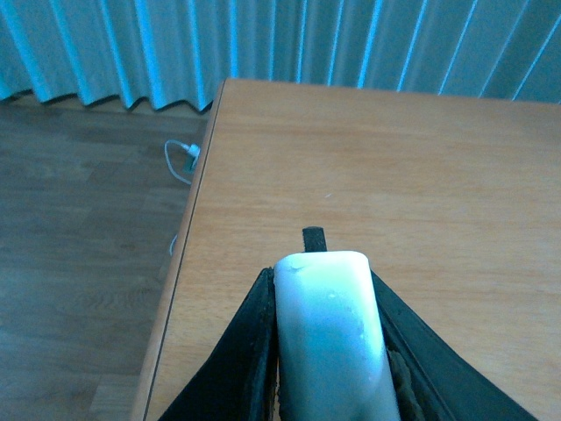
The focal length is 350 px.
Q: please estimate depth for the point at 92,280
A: 81.7 cm
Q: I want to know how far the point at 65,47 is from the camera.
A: 124.6 cm
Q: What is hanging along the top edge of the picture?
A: A blue curtain with vertical folds hangs there.
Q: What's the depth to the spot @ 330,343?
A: 7.4 cm
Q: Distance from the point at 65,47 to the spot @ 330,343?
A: 154.5 cm
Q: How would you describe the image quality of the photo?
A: The image is somewhat soft and has a cool, bluish tint.
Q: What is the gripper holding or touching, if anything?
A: The gripper is holding a smooth, pale, rounded object.
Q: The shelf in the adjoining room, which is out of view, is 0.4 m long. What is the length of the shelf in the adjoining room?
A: 0.4 m
